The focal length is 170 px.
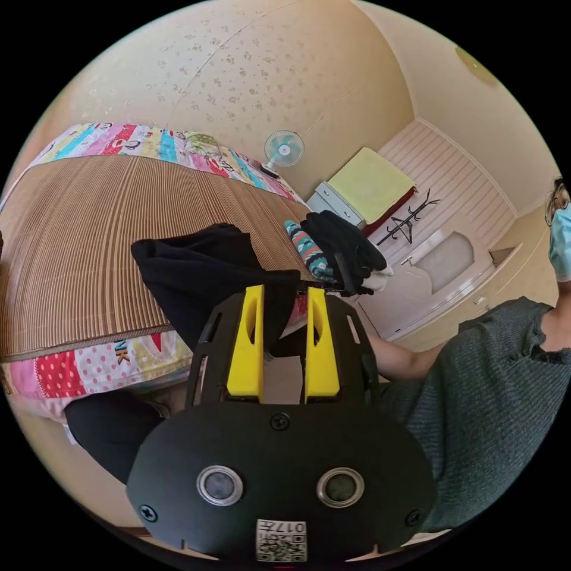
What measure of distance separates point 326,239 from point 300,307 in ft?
1.278

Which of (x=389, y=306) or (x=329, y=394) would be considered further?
(x=389, y=306)

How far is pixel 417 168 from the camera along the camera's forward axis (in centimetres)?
188.1

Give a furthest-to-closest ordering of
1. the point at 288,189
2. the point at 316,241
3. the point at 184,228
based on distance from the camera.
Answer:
the point at 288,189
the point at 316,241
the point at 184,228

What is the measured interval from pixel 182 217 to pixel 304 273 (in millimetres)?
580

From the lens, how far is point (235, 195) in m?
0.846

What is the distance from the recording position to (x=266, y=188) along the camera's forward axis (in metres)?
1.237

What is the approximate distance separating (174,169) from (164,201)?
0.383 metres

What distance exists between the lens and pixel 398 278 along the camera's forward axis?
8.373 ft

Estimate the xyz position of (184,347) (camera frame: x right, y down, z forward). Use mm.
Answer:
(-234, 121, 318)

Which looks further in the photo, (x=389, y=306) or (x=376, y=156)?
(x=389, y=306)

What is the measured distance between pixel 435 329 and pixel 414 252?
4.933 ft

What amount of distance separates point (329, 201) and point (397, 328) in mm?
2528

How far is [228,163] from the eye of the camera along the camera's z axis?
44.18 inches

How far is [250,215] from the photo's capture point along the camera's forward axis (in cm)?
81.9

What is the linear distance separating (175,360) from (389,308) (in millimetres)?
3211

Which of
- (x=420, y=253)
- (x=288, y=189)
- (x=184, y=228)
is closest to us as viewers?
(x=184, y=228)

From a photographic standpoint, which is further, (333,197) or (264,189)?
(333,197)

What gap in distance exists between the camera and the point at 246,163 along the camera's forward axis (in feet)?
4.722

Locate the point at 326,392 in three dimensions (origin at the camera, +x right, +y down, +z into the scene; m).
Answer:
(0.015, 0.041, 0.061)

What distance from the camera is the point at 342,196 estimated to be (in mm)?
2429

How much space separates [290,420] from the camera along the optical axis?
47mm

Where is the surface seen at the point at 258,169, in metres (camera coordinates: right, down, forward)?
(-0.338, -1.329, 1.519)
